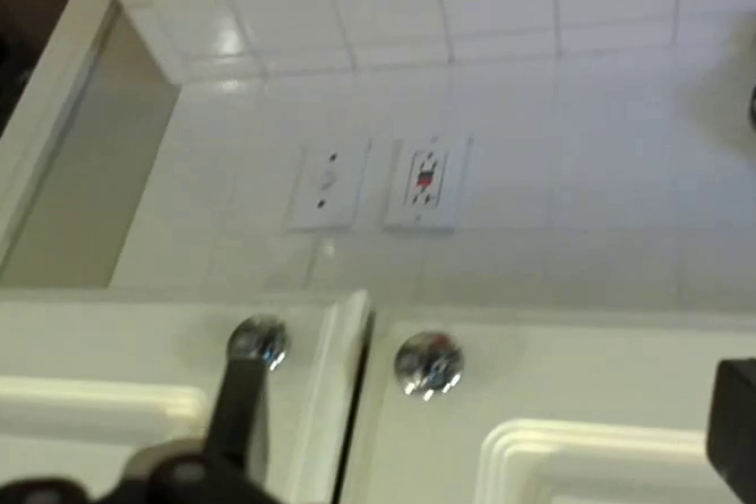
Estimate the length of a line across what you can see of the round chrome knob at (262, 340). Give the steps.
Real size: about 2.6 cm
Endpoints: (233, 332), (286, 347)
Size in the image = sqrt((286 - 233)^2 + (347 - 332)^2) = 55 px
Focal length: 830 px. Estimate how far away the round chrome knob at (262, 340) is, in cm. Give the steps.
Depth = focal length * real size / size in the image = 830 * 2.6 / 55 = 39.2 cm
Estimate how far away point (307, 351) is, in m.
0.377
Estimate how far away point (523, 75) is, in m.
0.895
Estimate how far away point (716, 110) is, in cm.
79.8
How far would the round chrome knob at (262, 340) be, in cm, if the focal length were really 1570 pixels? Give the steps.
Depth = focal length * real size / size in the image = 1570 * 2.6 / 55 = 74.2 cm
